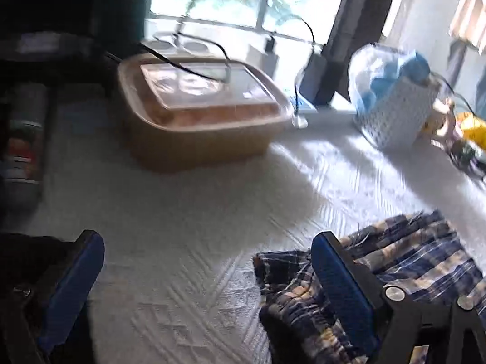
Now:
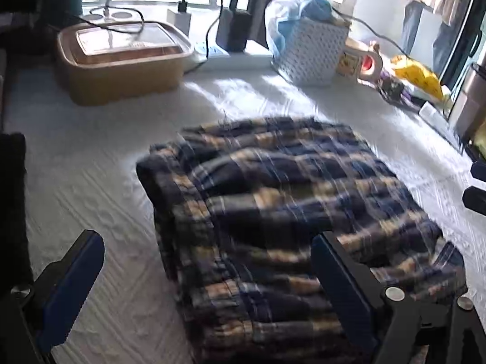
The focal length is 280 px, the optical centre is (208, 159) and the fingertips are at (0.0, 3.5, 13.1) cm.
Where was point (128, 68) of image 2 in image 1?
[219, 134]
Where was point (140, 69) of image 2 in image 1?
[233, 135]
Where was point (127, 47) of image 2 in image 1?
[214, 101]
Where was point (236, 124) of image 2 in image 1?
[364, 236]
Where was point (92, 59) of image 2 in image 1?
[169, 115]
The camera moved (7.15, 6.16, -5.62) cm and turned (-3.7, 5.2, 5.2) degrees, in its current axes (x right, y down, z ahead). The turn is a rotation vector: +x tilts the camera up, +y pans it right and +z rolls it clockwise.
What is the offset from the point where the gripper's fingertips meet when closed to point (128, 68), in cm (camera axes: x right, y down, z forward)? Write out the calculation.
In image 1: (219, 134)
Lens distortion: too large to triangulate
Depth ≈ 27.8 cm
Right of the camera ≈ -8.4 cm
Down from the camera ≈ -9.7 cm
Offset = (right, down, depth) - fingertips = (-8.4, -9.7, 27.8) - (0.0, 3.5, 13.1) = (-8.4, -13.2, 14.7) cm
Between the fingers? no
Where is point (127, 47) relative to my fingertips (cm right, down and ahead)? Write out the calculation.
In image 1: (214, 101)
Lens distortion: too large to triangulate
Depth ≈ 29.0 cm
Right of the camera ≈ -9.1 cm
Down from the camera ≈ -12.6 cm
Offset = (right, down, depth) - fingertips = (-9.1, -12.6, 29.0) - (0.0, 3.5, 13.1) = (-9.1, -16.1, 15.9) cm
Between the fingers? no
